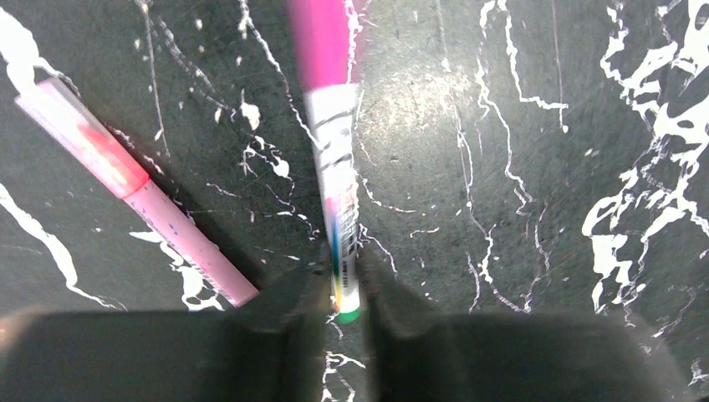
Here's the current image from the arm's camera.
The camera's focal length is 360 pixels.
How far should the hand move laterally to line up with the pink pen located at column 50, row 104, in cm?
8.4 left

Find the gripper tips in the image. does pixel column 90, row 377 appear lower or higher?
lower

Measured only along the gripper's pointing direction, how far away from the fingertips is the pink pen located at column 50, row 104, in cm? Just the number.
0.7

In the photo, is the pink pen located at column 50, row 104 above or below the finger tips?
above

